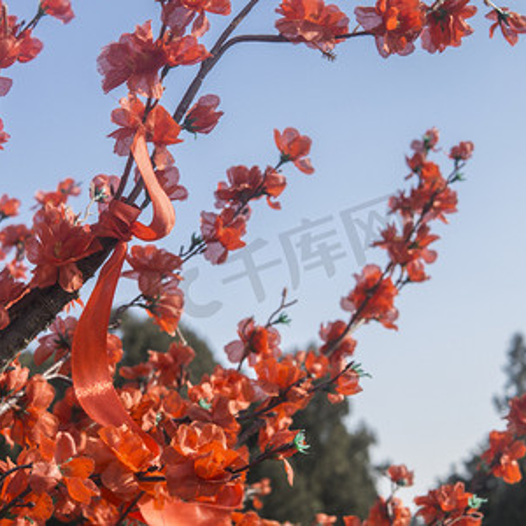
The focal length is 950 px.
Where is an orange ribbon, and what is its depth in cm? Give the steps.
Pixel: (104, 295)
Edges: (93, 418), (142, 130)
Size in pixels = √((142 - 93)² + (418 - 130)²) = 292 px
Physical size ≈ 15.9 cm
Depth = focal length × physical size / size in pixels = 950 × 15.9 / 292 = 51.7 cm
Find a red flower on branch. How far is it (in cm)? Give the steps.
Pixel: (58, 248)
Edges: (58, 207), (65, 290)
Size in pixels = √((65 - 58)² + (290 - 207)²) = 83 px
Physical size ≈ 4.6 cm
Depth = focal length × physical size / size in pixels = 950 × 4.6 / 83 = 52.7 cm
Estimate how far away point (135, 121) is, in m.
0.553
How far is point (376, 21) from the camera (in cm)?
58.9
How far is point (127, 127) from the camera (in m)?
0.558
